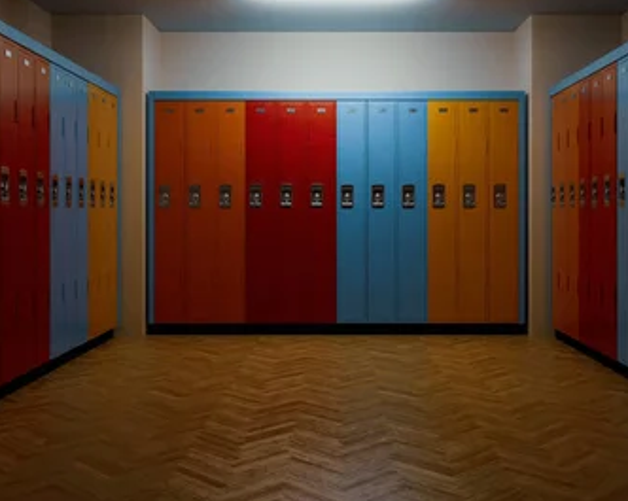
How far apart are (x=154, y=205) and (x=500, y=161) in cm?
350

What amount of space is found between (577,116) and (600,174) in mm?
742

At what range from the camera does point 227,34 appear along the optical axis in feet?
23.7

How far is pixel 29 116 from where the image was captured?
4.70 m

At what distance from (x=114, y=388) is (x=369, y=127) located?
11.7 ft

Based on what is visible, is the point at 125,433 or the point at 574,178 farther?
the point at 574,178

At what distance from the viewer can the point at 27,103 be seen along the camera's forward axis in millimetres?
4653

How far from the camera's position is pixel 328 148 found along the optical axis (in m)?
6.86

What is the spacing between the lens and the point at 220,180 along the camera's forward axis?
22.7 ft

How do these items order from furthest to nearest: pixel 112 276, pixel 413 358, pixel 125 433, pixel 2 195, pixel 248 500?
1. pixel 112 276
2. pixel 413 358
3. pixel 2 195
4. pixel 125 433
5. pixel 248 500

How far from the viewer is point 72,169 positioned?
5.58m

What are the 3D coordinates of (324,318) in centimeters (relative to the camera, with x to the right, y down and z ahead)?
(11, 67, 688)

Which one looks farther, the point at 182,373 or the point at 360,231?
the point at 360,231

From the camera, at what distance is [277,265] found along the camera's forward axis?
22.7 ft

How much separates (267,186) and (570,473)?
4516mm

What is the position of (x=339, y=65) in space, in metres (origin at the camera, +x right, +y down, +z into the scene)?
(0.27, -1.97, 7.17)

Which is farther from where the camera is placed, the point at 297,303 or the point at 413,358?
the point at 297,303

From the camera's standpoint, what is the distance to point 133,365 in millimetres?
5417

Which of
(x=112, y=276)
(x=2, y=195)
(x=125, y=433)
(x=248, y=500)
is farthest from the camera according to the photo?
(x=112, y=276)

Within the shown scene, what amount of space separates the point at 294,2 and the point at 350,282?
273 cm

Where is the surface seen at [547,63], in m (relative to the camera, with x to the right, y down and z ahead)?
(2.30, -1.85, 6.60)

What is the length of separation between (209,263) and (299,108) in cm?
180

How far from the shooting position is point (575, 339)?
595cm
